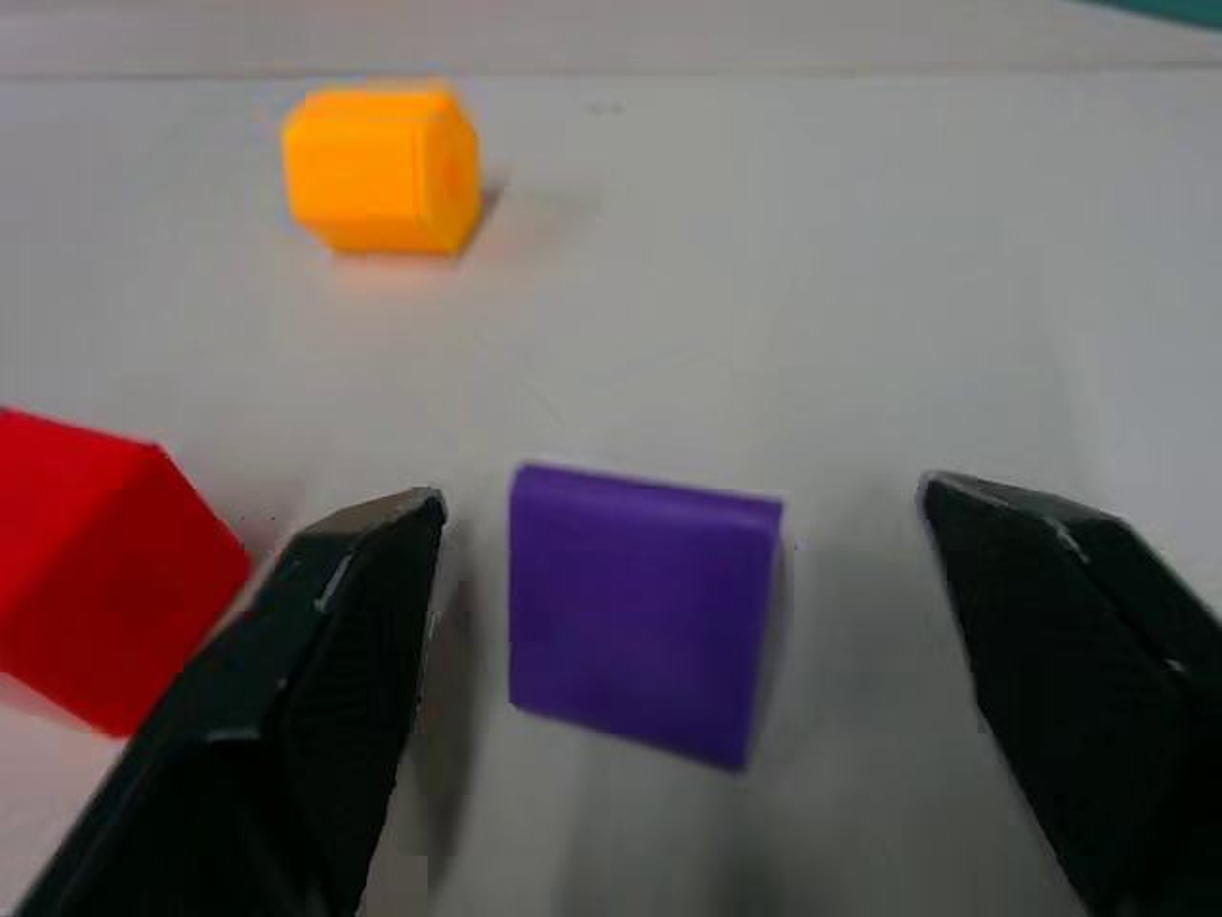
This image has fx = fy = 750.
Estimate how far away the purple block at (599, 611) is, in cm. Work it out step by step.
True size ≈ 3.0 cm
Edge pixels: (509, 598), (768, 637)
Apparent size = √((768 − 509)² + (637 − 598)²) = 262 px
Depth = focal length × true size ÷ apparent size = 750 × 3.0 ÷ 262 = 8.6 cm
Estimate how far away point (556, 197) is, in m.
0.18
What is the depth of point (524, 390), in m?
0.13
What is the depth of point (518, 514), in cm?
8.4
